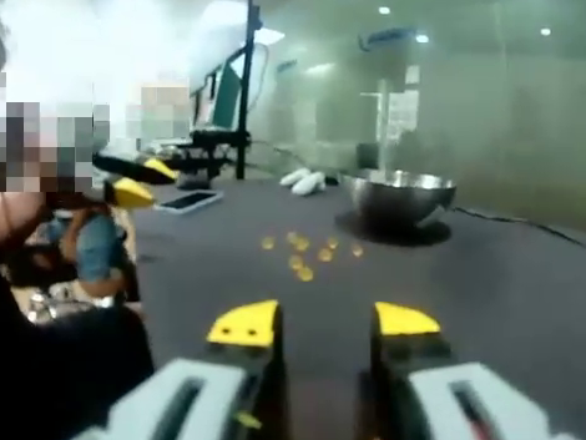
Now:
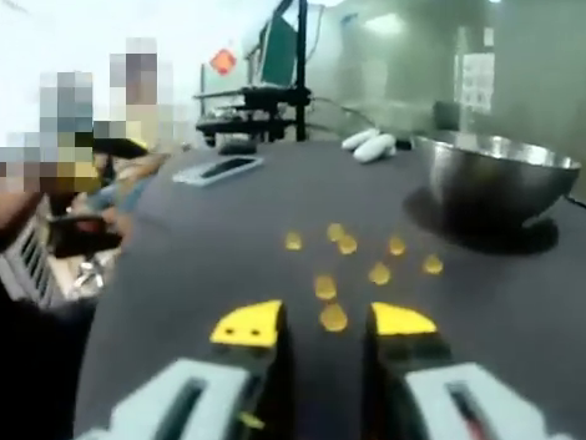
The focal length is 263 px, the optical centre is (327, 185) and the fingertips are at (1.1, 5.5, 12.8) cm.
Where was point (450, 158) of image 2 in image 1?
[365, 189]
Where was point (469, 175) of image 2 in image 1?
[375, 197]
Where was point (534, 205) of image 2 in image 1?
[424, 214]
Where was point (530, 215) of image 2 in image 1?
[420, 220]
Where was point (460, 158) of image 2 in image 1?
[372, 188]
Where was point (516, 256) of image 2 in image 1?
[417, 247]
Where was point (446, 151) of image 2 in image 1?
[362, 184]
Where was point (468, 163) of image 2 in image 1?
[377, 191]
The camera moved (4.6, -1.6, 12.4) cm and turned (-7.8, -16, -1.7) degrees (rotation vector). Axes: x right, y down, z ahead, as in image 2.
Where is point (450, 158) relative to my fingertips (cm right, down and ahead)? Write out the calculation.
Match in image 1: (365, 189)
Lens distortion: small
With the camera's turn undone = (365, 189) rotated by (7.8, 16, 1.7) degrees = (446, 154)
Shift in x = 446 - 450 = -4 px, too small to triangulate
Depth by eye ~ 20.0 cm
Right of the camera ~ 10.2 cm
Down from the camera ~ -2.2 cm
From the fingertips = (right, down, depth) - fingertips = (10.2, -2.2, 20.0) - (1.1, 5.5, 12.8) = (9.1, -7.7, 7.2) cm
Between the fingers? no
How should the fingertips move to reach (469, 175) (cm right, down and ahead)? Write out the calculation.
Match in image 1: (375, 197)
Lens distortion: too large to triangulate
Depth by eye ~ 19.3 cm
Right of the camera ~ 11.6 cm
Down from the camera ~ -0.8 cm
From the fingertips = (right, down, depth) - fingertips = (11.6, -0.8, 19.3) - (1.1, 5.5, 12.8) = (10.5, -6.3, 6.5) cm
Between the fingers? no
